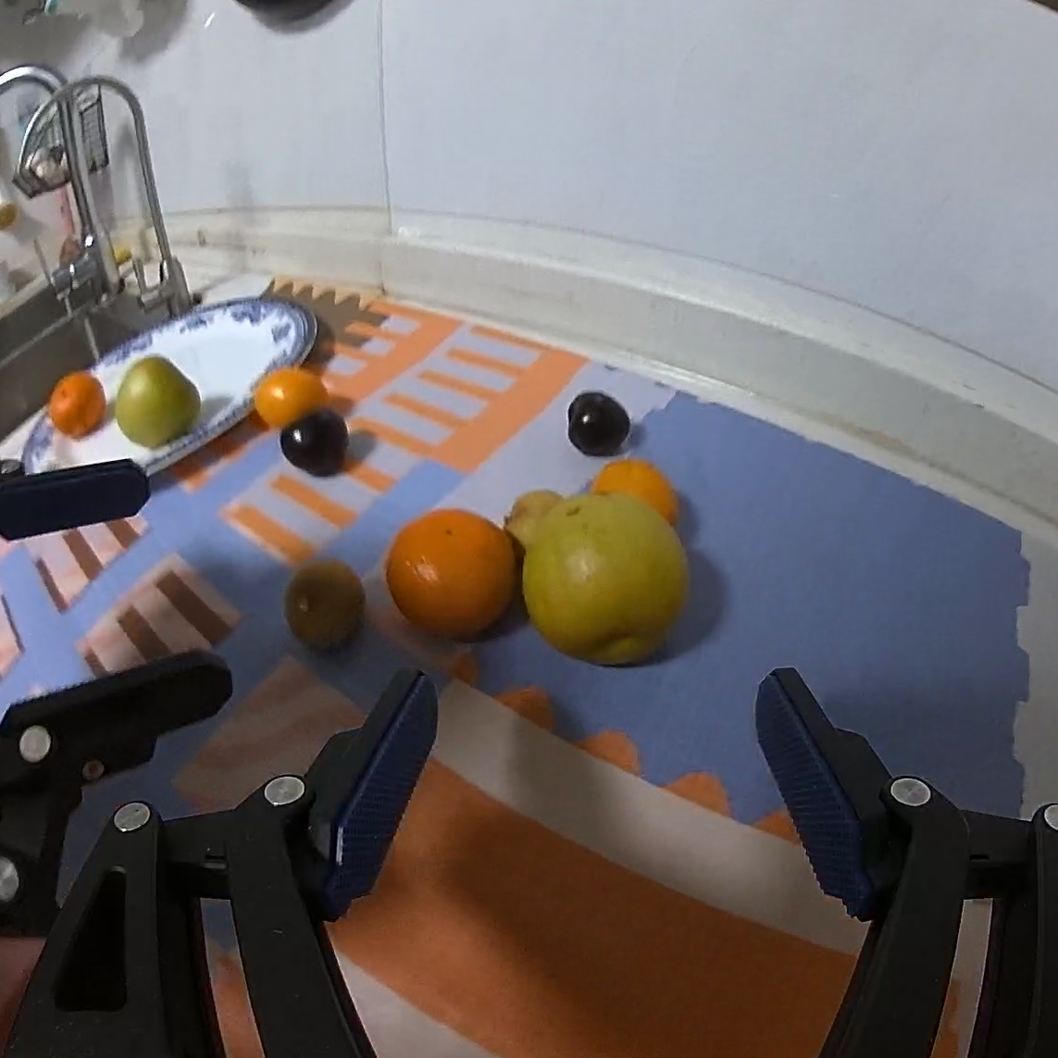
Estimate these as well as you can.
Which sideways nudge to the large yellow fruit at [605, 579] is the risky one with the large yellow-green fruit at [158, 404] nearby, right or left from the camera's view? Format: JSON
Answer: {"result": "left"}
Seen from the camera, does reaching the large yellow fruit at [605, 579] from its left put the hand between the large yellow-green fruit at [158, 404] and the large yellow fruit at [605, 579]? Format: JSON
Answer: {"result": "yes"}
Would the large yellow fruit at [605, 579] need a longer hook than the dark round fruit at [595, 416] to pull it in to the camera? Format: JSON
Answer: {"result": "no"}
